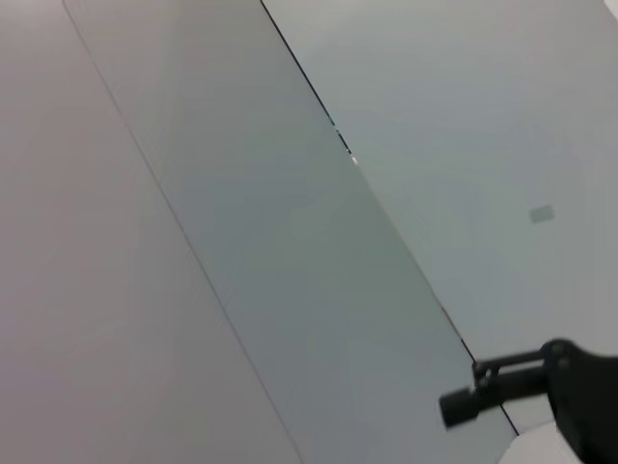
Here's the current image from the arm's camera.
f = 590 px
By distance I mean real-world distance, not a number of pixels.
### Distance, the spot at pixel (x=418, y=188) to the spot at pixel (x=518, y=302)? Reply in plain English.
In the real scene, the spot at pixel (x=418, y=188) and the spot at pixel (x=518, y=302) are separated by 8.4 in, point to point.

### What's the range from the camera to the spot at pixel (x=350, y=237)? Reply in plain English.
Along the camera's viewing axis, the spot at pixel (x=350, y=237) is 31.4 in out.

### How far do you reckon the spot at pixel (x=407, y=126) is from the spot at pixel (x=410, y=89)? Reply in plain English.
The spot at pixel (x=407, y=126) and the spot at pixel (x=410, y=89) sit about 2.1 in from each other.

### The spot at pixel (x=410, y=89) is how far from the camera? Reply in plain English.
The photo places the spot at pixel (x=410, y=89) at a depth of 34.2 in.

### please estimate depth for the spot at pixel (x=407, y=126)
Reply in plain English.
The depth of the spot at pixel (x=407, y=126) is 34.4 in.

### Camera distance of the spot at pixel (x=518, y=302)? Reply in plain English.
Measured from the camera, the spot at pixel (x=518, y=302) is 33.1 in away.

